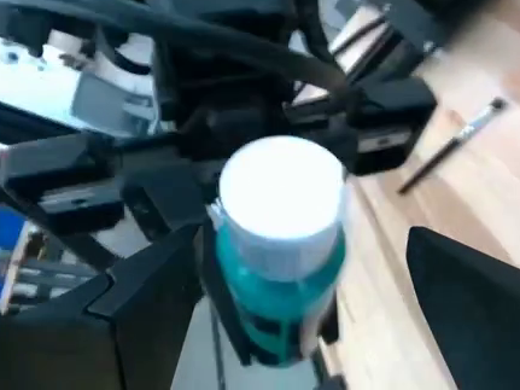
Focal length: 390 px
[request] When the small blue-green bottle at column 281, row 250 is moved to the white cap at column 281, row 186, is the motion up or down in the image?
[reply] Up
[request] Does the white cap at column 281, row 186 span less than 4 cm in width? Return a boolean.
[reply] True
